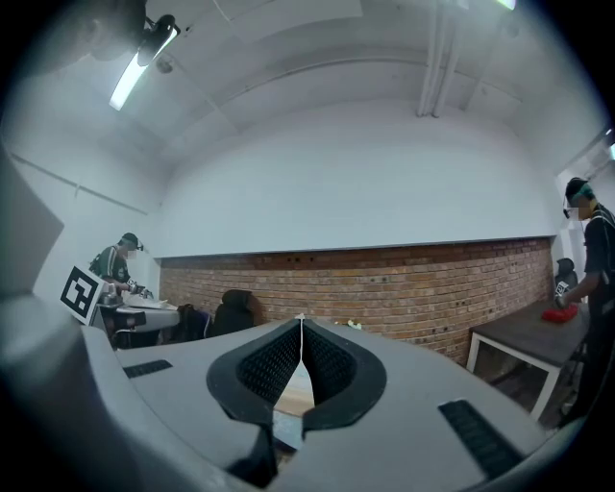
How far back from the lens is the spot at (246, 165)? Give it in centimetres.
133.4 cm

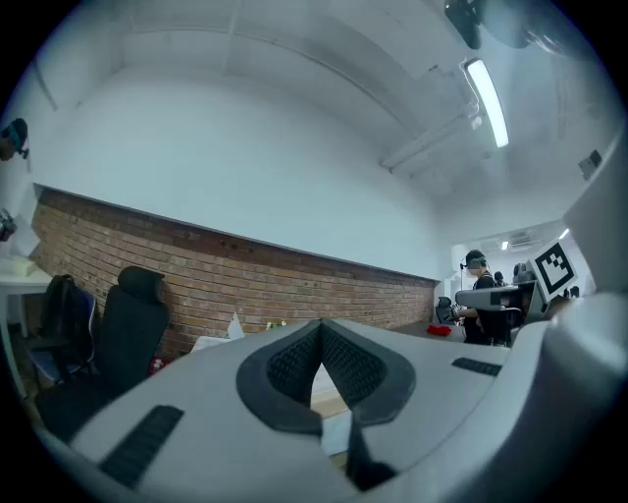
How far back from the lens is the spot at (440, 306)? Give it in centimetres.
191.4 cm

